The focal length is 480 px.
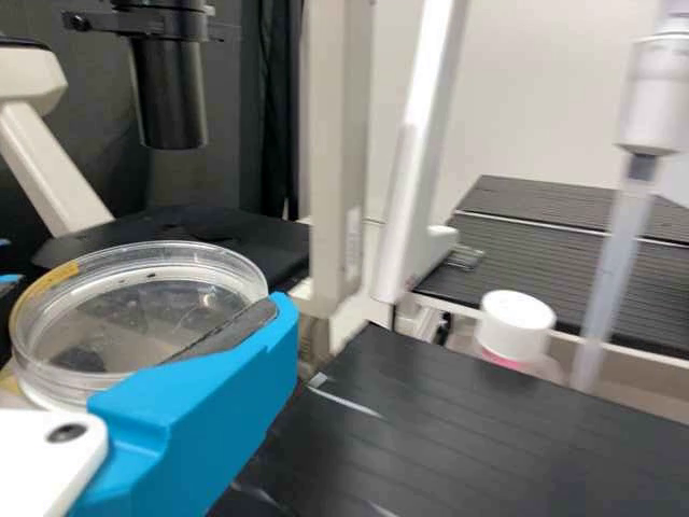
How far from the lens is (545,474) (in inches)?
7.96

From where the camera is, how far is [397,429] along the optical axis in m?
0.223

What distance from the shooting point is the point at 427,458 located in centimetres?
20.7

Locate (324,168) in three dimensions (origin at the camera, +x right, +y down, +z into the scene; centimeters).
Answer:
(-1.1, -5.2, 28.2)

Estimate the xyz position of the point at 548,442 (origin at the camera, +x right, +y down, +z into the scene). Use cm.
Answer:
(9.2, 8.3, 22.0)

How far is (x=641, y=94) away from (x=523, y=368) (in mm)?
156

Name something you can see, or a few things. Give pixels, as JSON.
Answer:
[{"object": "petri dish", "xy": [141, 312]}]

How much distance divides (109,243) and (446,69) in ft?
0.885

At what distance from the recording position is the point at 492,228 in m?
0.520

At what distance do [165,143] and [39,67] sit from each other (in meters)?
0.244

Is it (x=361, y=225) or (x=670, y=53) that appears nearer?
(x=670, y=53)

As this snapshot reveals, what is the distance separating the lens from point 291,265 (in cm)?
34.6

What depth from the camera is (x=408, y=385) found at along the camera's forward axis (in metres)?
0.255

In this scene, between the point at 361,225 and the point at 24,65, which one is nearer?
the point at 361,225

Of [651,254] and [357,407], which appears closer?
[357,407]

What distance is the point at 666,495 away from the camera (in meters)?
0.193

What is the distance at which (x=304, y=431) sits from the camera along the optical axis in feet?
0.720

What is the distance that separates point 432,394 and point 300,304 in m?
0.113
